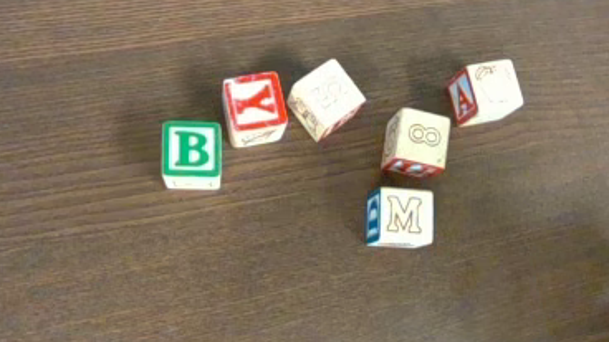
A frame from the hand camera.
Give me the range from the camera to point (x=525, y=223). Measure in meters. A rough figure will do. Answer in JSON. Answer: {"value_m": 0.34}
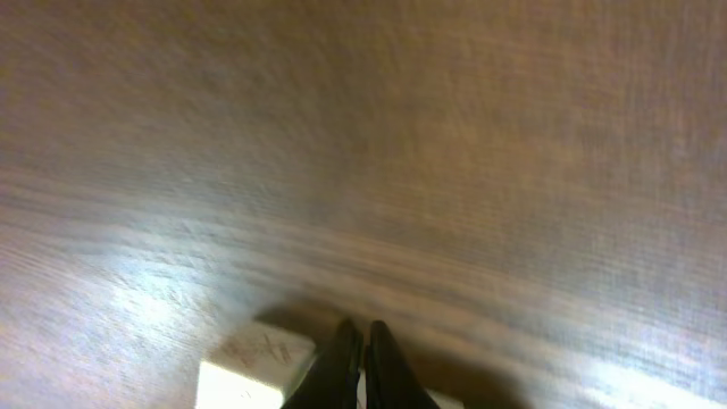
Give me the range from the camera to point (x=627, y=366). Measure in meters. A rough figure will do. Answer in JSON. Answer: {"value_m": 0.12}
